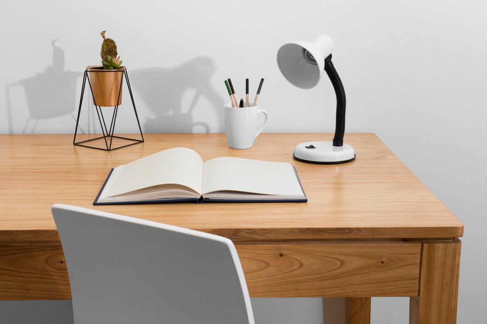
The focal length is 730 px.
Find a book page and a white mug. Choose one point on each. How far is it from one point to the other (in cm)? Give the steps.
Book page: at (157, 172), depth ~ 140.3 cm
White mug: at (242, 125), depth ~ 165.0 cm
Offset in the image plane ~ 19.1 cm
Depth offset = 165.0 - 140.3 = 24.7 cm
Total distance = sqrt(offset in the image plane**2 + depth offset**2) = sqrt(19.1**2 + 24.7**2) = 31.2 cm
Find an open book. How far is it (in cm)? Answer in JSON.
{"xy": [200, 181], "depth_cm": 140.9}
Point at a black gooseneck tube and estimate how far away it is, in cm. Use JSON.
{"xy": [339, 102], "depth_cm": 161.7}
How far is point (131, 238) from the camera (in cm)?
106.9
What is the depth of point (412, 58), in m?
1.822
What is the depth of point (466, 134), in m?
1.886
